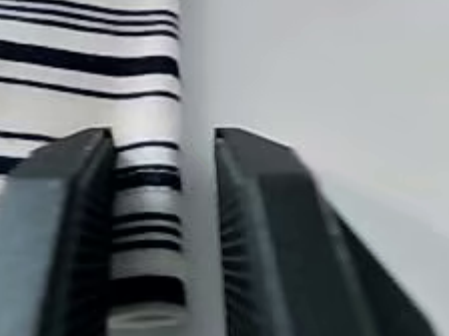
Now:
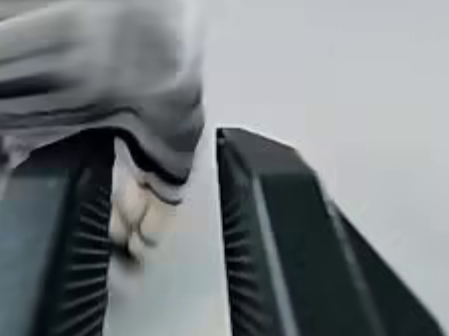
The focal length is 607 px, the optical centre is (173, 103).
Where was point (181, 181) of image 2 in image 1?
on the gripper
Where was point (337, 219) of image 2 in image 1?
on the gripper
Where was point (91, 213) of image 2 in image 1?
on the gripper
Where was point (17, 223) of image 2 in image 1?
on the gripper
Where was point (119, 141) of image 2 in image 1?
on the gripper
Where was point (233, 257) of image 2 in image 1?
on the gripper
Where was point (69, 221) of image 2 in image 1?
on the gripper
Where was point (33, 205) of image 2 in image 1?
on the gripper
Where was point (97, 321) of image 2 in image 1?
on the gripper
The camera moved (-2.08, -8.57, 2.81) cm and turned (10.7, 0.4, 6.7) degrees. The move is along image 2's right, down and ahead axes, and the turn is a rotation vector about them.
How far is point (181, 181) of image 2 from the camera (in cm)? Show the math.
Match in image 1: it moves with the camera, so can't triangulate
Depth by eye ≈ 10.1 cm
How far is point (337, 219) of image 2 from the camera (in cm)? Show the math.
Match in image 1: it moves with the camera, so can't triangulate
Depth by eye ≈ 6.9 cm
